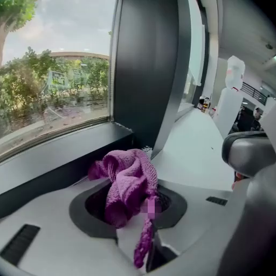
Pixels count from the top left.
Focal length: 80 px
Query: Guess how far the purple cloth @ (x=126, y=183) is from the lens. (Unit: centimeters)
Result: 7.0
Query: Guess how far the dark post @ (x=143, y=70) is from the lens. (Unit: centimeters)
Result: 9.5
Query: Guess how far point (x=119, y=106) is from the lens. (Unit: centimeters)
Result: 15.1
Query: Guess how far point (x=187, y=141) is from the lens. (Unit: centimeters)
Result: 26.7
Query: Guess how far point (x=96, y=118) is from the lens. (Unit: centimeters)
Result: 16.6
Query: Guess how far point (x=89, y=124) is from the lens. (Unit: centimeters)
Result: 15.3
